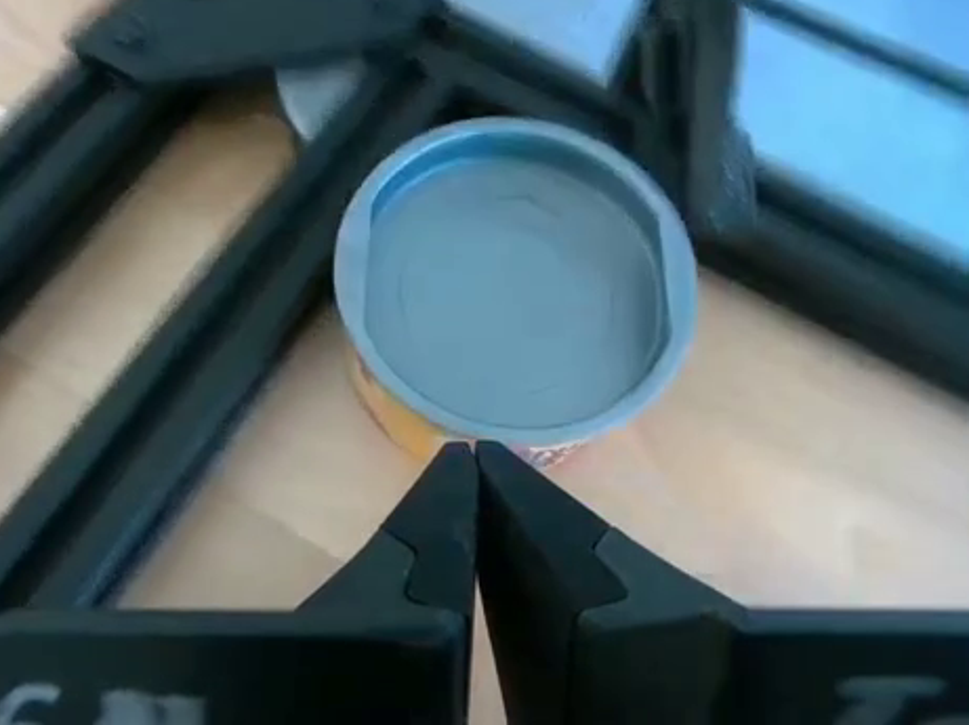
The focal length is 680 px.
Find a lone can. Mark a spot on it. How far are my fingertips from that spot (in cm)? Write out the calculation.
Where the fingertips would meet: at (463, 472), depth: about 11.0 cm
Lone can: at (511, 284), depth: about 12.6 cm
Forward = object depth - fingertip depth = 12.6 - 11.0 = 1.6 cm
Right of the fingertips: about 1.0 cm
Down from the fingertips: about -3.2 cm
Distance = sqrt(forward^2 + right^2 + down^2) = sqrt(1.6^2 + 1.0^2 + (-3.2)^2) = 3.7 cm
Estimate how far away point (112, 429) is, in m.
0.12
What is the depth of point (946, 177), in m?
0.17
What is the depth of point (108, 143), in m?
0.14
